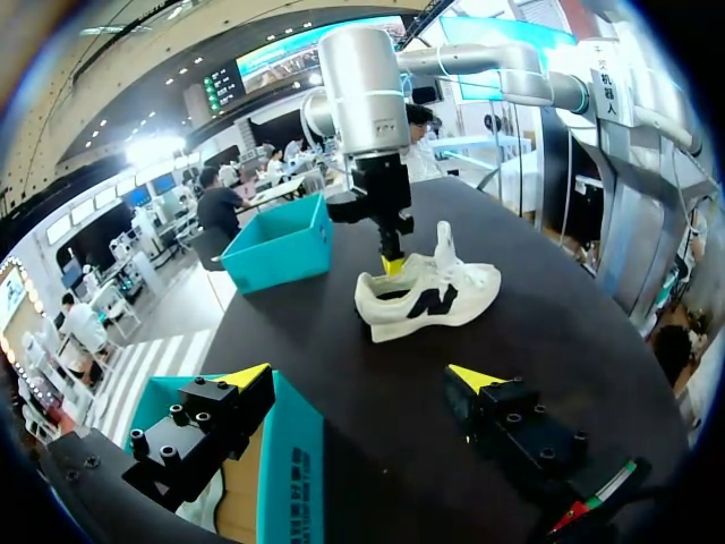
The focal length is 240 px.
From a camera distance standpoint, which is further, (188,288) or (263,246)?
(188,288)

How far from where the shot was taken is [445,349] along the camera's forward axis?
0.378 meters

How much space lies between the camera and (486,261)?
0.530 m

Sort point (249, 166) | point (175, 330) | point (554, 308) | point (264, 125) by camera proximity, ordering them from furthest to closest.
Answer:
point (264, 125), point (249, 166), point (175, 330), point (554, 308)

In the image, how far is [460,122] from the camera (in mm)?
4095

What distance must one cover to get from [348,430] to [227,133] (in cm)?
807.9

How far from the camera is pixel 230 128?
215.55 inches

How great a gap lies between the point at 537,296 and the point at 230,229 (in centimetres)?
204.7

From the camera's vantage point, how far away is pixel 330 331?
482 mm

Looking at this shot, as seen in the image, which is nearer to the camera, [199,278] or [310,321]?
[310,321]

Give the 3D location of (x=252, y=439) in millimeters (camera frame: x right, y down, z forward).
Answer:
(-181, 270, 304)

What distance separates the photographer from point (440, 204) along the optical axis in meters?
0.857

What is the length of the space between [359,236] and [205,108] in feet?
25.395

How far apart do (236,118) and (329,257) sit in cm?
728.1

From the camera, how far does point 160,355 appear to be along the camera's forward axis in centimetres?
176.0

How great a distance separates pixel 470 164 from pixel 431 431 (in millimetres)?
4623

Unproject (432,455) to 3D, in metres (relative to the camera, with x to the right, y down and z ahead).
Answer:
(0.096, 0.236, 0.245)

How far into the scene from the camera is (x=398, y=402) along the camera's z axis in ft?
1.064

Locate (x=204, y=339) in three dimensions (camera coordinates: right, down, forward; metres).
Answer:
(-1.431, 0.568, 1.815)

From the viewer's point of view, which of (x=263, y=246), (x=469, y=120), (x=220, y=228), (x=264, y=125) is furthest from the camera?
(x=264, y=125)

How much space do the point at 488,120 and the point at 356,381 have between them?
4.022 m

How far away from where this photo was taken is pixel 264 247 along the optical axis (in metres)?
0.603

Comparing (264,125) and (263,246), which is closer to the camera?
(263,246)
